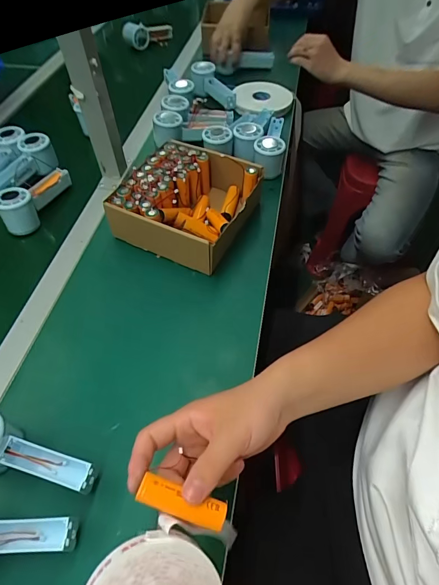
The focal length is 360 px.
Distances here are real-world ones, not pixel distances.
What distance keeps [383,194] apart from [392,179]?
66 millimetres

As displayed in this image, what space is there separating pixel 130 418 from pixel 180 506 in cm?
17.1

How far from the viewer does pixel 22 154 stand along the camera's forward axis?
0.67 m

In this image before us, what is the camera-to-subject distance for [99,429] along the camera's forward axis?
1.390ft

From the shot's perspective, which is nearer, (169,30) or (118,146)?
(118,146)

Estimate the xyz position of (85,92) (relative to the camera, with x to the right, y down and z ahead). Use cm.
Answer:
(-20.3, -30.5, 55.3)

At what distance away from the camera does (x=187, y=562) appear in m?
0.27

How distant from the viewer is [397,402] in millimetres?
417

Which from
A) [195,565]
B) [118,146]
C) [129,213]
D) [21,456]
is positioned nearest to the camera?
[195,565]

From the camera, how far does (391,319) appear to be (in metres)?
0.41

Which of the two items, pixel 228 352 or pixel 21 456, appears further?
pixel 228 352

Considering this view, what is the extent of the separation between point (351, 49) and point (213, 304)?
1063 millimetres

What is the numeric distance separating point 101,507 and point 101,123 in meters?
0.56

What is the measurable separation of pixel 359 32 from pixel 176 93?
28.38 inches

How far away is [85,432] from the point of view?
1.376 ft

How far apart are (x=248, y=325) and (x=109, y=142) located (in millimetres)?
401

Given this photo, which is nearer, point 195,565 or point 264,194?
point 195,565

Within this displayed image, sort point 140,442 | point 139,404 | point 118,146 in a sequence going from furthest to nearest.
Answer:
point 118,146, point 139,404, point 140,442

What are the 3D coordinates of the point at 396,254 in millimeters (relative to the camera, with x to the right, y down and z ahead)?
(451, -98, 930)

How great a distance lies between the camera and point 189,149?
616mm

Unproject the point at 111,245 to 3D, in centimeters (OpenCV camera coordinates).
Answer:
(-17.4, -7.5, 58.7)

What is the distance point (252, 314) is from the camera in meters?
0.53

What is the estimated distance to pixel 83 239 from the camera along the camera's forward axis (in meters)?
0.60
